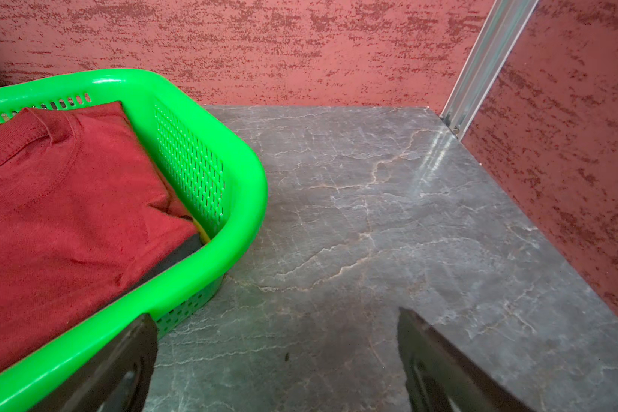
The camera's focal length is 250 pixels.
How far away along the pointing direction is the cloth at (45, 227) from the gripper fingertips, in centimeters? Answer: approximately 9.0 centimeters
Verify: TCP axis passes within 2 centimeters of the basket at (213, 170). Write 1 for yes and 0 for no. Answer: 0
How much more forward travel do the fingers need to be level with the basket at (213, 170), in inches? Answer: approximately 4.3 inches
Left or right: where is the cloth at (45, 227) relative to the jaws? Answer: left
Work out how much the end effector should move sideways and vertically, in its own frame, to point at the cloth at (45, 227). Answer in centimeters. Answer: 16.9 centimeters left; 2.2 centimeters down
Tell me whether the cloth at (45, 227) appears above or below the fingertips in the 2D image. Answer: above
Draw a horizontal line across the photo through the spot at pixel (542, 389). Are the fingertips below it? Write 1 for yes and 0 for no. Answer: 0
